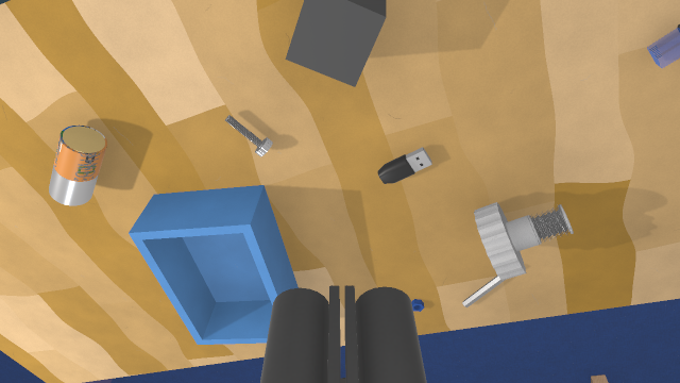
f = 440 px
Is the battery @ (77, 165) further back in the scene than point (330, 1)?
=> yes
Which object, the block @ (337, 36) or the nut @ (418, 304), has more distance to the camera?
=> Farther: the nut
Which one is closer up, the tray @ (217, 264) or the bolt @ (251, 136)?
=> That would be the bolt.
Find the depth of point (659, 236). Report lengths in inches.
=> 11.9 inches.
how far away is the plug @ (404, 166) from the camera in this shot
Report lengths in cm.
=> About 27.2 centimetres from the camera.
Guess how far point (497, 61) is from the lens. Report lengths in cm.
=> I'd estimate 23.7 centimetres.
